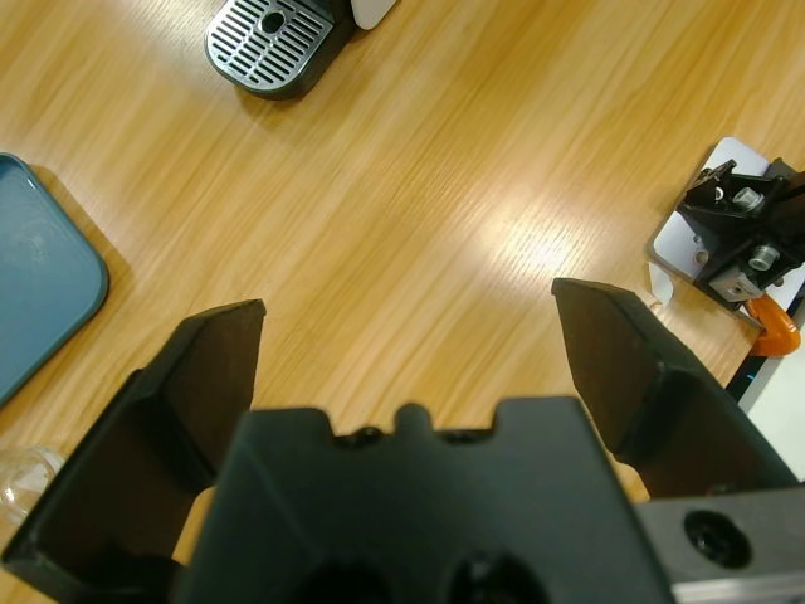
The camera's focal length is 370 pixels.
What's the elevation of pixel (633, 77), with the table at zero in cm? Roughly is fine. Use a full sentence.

Relative to the table, the height of pixel (633, 77) is 0 cm.

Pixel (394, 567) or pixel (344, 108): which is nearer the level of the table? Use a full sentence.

The one that's lower is pixel (344, 108).

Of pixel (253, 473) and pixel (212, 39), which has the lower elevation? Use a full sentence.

The one that's lower is pixel (212, 39).

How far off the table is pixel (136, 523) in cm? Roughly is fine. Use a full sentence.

Measured up from the table, pixel (136, 523) is at 22 cm.

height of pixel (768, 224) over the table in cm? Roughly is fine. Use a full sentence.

Pixel (768, 224) is 5 cm above the table.

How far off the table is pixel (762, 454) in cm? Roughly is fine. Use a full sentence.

Measured up from the table, pixel (762, 454) is at 23 cm.

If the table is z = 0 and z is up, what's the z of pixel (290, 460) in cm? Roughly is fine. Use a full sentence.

Pixel (290, 460) is 24 cm above the table.

